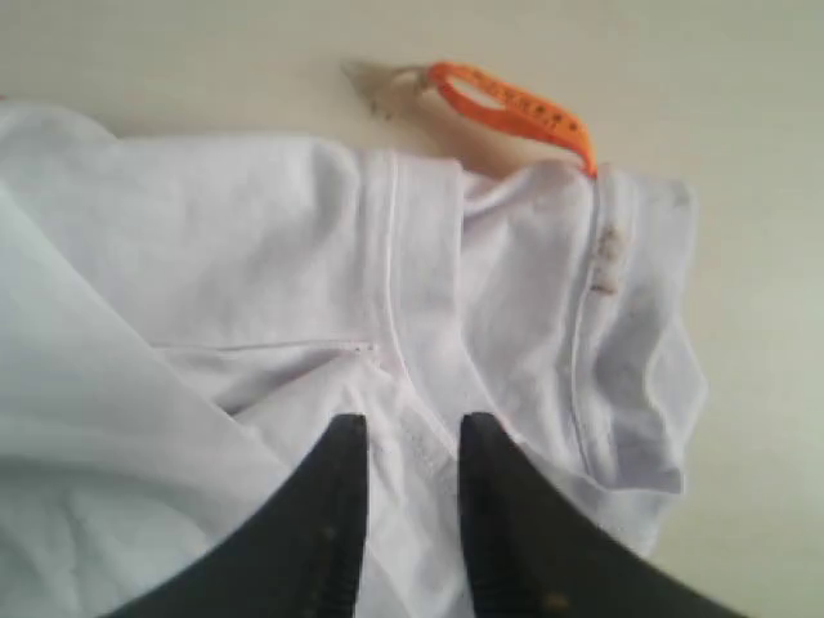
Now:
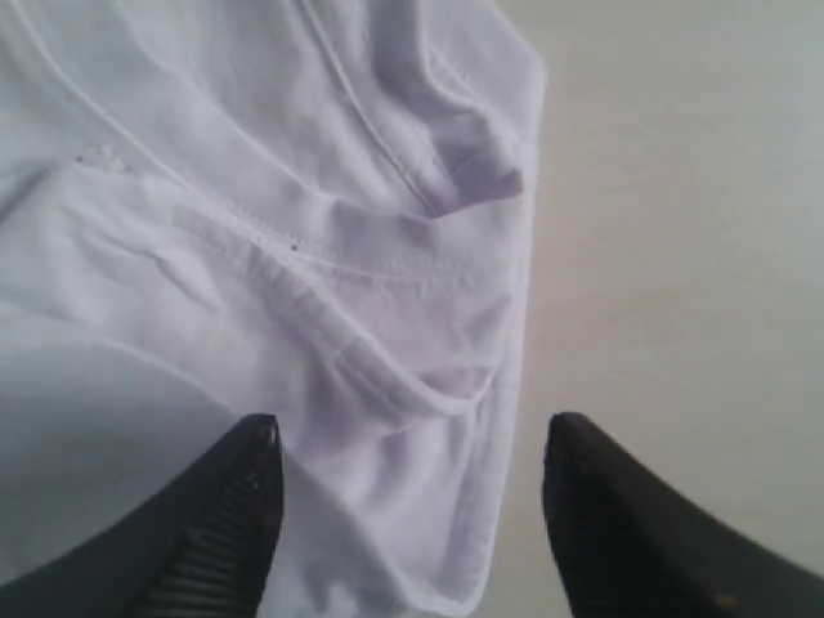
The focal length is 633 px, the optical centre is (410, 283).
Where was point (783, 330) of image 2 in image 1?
out of view
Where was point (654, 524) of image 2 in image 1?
on the gripper
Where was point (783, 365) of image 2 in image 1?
out of view
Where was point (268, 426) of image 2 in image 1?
on the gripper
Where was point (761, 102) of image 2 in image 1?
out of view
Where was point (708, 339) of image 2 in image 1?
out of view
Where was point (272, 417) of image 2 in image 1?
on the gripper
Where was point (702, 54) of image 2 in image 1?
out of view
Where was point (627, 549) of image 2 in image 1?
on the gripper
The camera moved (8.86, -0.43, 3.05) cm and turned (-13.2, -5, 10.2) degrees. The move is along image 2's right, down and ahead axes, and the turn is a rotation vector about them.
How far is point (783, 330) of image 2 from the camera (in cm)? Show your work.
Match in image 1: out of view, so can't triangulate
Depth ≈ 17.5 cm
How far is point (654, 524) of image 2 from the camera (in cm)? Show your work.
Match in image 1: it moves with the camera, so can't triangulate
Depth ≈ 8.0 cm
